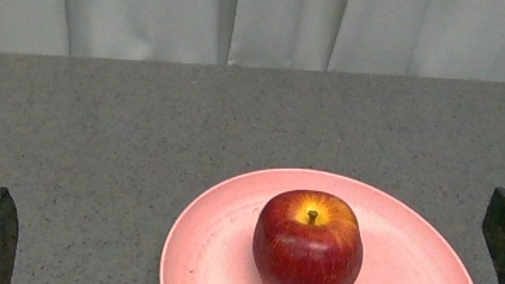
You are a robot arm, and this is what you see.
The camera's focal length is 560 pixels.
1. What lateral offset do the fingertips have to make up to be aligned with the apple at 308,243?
2.6 in right
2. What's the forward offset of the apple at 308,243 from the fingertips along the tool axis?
About 7.5 in
